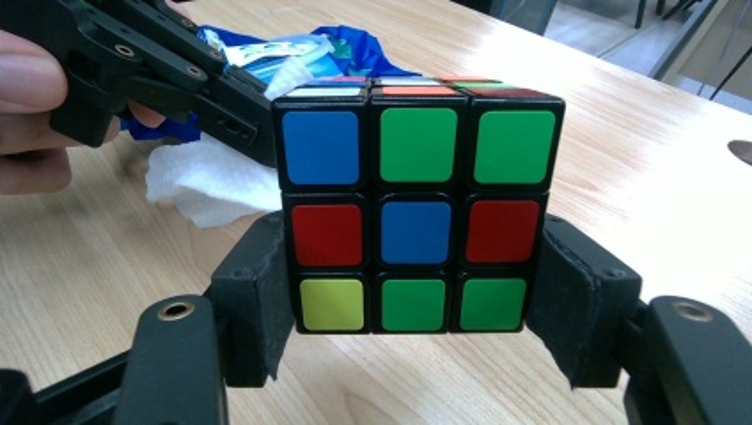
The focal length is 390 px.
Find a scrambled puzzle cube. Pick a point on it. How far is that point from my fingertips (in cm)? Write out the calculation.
Where the fingertips would meet: at (405, 234), depth ~ 11.2 cm
Scrambled puzzle cube: at (415, 154), depth ~ 7.6 cm
Forward = object depth - fingertip depth = 7.6 - 11.2 = -3.6 cm
Right of the fingertips ~ -0.1 cm
Down from the fingertips ~ -1.8 cm
Straight-line distance = sqrt(forward**2 + right**2 + down**2) = sqrt((-3.6)**2 + (-0.1)**2 + (-1.8)**2) = 4.0 cm
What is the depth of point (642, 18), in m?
2.740
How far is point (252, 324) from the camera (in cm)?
6.6
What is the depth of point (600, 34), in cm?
242.8
